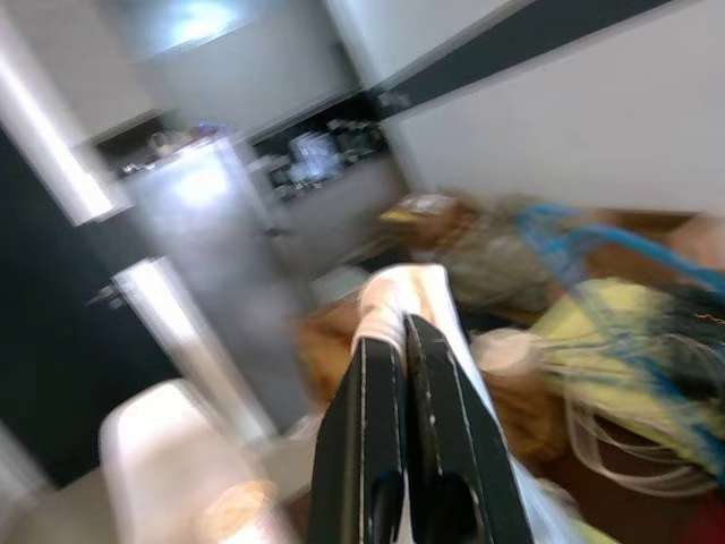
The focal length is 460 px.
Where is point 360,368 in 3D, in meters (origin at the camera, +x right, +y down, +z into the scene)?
(-0.001, 0.017, 0.083)

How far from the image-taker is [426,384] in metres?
0.08

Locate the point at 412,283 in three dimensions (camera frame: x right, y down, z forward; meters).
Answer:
(0.012, 0.003, 0.126)

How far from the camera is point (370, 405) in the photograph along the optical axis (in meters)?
0.08

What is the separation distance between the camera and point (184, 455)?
2.921 ft

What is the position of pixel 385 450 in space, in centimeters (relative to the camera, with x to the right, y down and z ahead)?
(0.3, 2.6, 6.9)

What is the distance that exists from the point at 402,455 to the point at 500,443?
1.6cm

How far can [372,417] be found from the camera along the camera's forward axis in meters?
0.07

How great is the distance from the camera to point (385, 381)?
8.0 cm

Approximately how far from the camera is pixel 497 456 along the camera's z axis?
0.231ft

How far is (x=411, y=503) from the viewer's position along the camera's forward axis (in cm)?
7.3

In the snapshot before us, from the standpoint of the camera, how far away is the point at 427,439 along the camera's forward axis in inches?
2.80

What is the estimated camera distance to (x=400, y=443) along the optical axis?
7.1 centimetres
